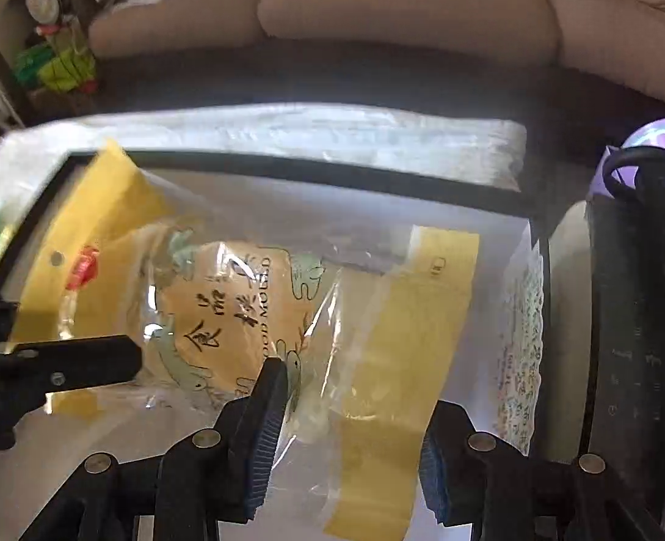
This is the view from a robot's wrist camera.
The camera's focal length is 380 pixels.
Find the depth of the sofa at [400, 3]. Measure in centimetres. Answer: 58.1 centimetres
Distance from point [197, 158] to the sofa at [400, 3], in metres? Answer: 0.648 metres
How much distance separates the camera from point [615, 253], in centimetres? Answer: 10.4 centimetres
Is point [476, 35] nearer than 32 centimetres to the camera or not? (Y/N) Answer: N
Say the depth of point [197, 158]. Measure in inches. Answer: 6.5 inches
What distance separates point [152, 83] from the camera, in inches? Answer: 34.7 inches
